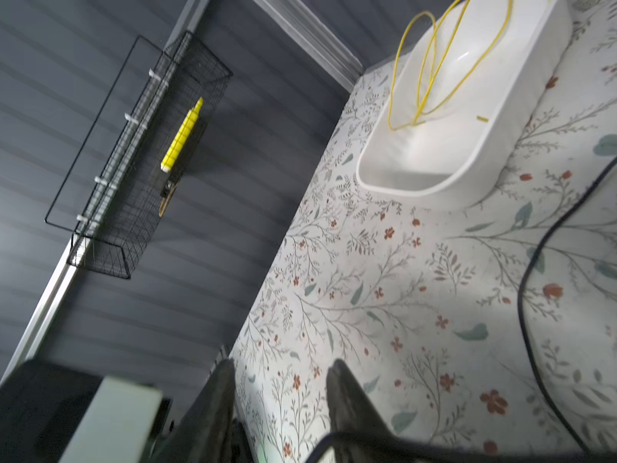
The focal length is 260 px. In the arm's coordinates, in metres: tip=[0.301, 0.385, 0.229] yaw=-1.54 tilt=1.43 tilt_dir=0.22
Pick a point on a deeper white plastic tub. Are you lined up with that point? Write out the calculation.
Deeper white plastic tub: at (438, 161)
Spot straight below the gripper: (525, 454)
Gap right in the image ≈ 0.078 m (measured parallel to the ground, though from here the point appears left of the landing spot)
Gap up in the image ≈ 0.265 m
Image right, in the arm's axes = (cos(yaw), sin(yaw)) = (cos(-1.54), sin(-1.54)) = (0.031, -1.000)
Image up, in the arm's axes = (-sin(yaw), cos(yaw)) = (1.000, 0.031)
Move = gap right × image right + gap up × image up = 0.078 × (0.031, -1.000) + 0.265 × (1.000, 0.031) = (0.267, -0.070) m
New position = tip + move = (0.301, 0.385) + (0.267, -0.070) = (0.568, 0.315) m
Distance to move = √(0.267² + (-0.070)²) = 0.276 m
Lined up (within 0.02 m)? 0.276 ≥ 0.02, so no
